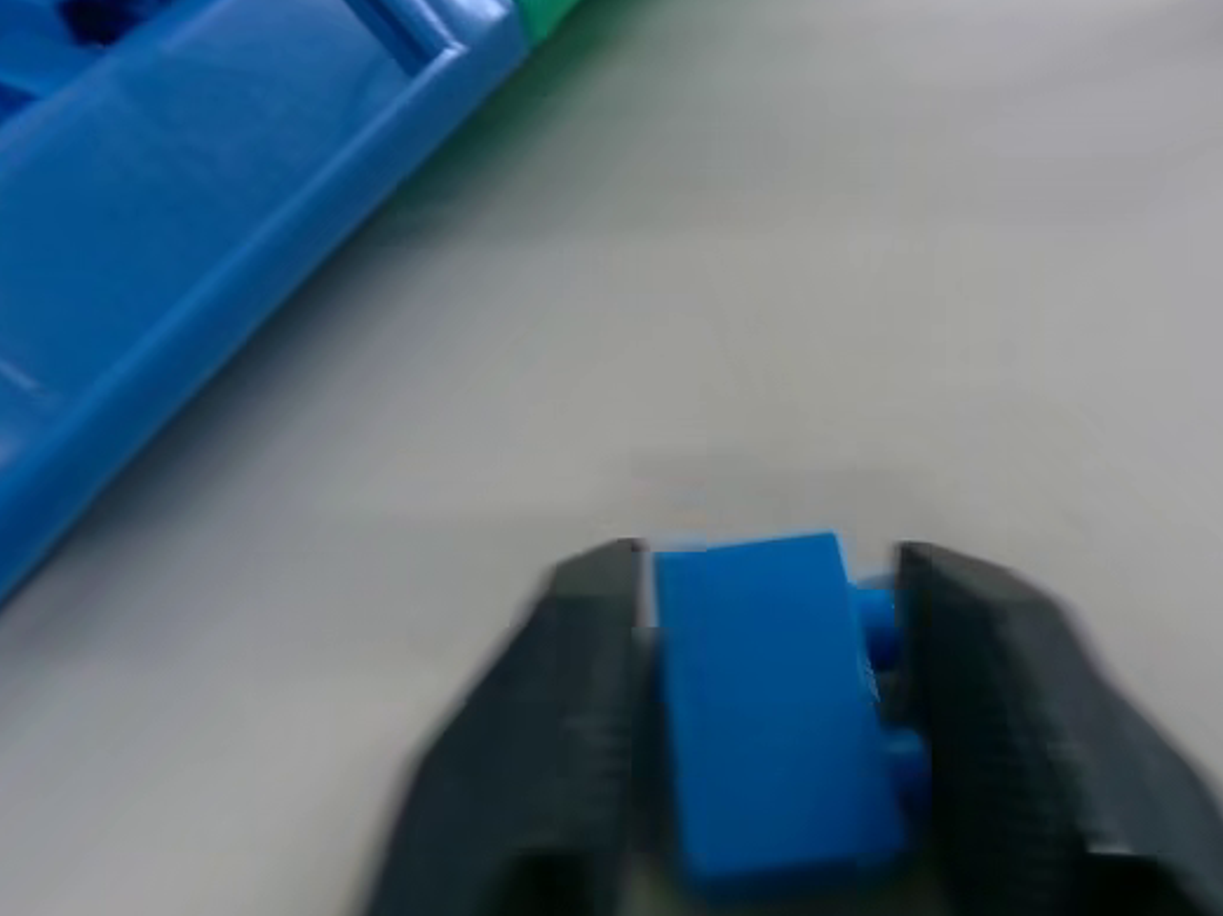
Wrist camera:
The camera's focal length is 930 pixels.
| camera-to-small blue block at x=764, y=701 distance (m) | 0.082 |
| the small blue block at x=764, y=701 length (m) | 0.031 |
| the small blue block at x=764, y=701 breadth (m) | 0.019 |
